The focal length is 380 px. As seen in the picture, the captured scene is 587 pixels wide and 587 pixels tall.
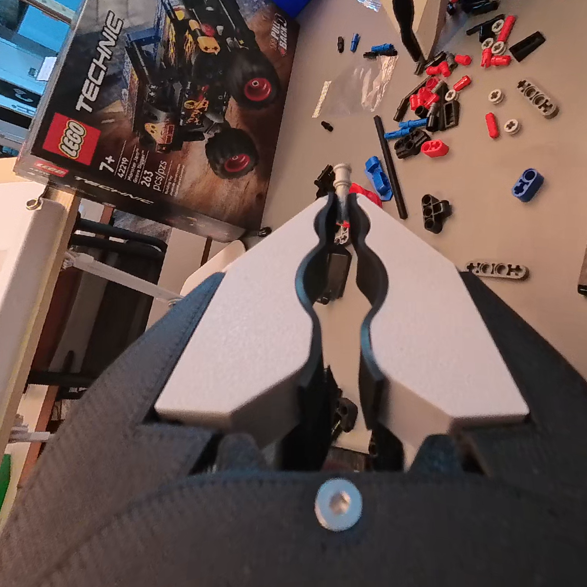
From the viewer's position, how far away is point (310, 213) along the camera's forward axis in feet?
0.38

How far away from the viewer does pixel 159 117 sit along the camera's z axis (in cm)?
32.4

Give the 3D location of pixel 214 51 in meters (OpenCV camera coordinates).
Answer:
(-0.075, -0.237, 0.350)

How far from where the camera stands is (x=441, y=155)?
214 mm

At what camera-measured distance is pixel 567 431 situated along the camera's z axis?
6.0 cm

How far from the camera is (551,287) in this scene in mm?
157

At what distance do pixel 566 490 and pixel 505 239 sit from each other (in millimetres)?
151

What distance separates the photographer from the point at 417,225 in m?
0.23

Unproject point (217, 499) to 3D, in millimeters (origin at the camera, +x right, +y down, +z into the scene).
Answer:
(-9, 26, 56)

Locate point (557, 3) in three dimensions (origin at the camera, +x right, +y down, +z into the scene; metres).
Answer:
(0.141, -0.156, 0.167)

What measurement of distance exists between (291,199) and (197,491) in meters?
0.32

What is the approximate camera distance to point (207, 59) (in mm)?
347

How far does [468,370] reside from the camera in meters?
0.07

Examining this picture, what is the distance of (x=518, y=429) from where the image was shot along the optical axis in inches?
2.41
